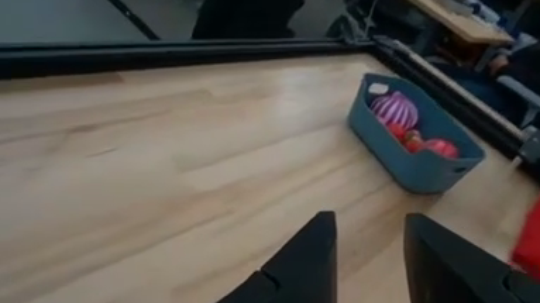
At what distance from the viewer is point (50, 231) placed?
0.275 m

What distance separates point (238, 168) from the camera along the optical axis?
1.278 feet

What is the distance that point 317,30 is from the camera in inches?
124.71

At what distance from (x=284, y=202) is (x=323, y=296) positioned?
307 millimetres

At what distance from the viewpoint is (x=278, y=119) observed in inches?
18.94

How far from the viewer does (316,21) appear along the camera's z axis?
3.283 metres

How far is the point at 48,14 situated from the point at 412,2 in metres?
1.540

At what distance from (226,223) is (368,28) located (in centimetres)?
287.4

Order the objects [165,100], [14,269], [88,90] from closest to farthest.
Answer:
1. [14,269]
2. [88,90]
3. [165,100]

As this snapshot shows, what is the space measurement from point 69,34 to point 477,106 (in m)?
1.746

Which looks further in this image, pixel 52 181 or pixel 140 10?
pixel 140 10

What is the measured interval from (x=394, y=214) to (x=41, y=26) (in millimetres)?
1929

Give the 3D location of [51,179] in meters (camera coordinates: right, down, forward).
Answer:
(-0.135, 0.018, 0.305)

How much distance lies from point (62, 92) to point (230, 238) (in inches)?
7.03

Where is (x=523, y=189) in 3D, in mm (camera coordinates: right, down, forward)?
(360, 54, 605)

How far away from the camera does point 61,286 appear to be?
251 millimetres

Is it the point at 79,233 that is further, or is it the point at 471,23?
the point at 471,23

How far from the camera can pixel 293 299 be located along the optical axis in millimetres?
65

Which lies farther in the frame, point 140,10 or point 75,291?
point 140,10

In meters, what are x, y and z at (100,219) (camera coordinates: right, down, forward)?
(-0.102, 0.042, 0.296)

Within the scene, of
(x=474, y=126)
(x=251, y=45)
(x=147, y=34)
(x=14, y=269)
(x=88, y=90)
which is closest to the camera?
(x=14, y=269)

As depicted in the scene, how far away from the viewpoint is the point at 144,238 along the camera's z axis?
0.296 m

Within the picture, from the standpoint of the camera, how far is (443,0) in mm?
2098
